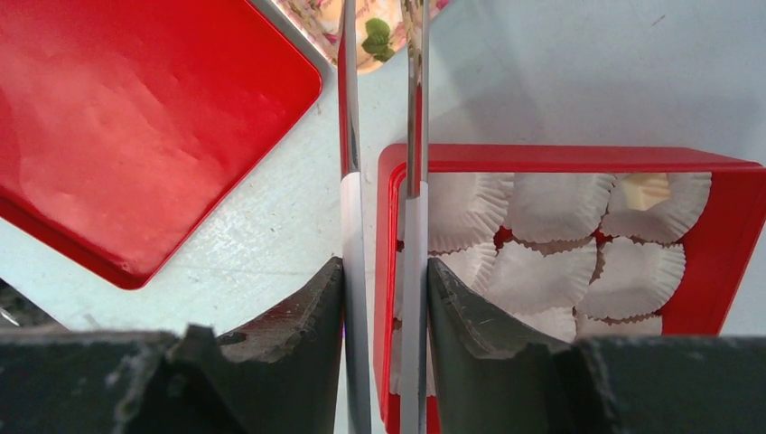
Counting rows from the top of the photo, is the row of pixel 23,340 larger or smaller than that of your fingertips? larger
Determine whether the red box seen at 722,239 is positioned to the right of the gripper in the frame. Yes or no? yes
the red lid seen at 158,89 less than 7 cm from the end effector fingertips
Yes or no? no
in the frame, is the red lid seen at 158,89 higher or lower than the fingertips higher
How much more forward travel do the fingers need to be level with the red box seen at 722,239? approximately 8.5 cm
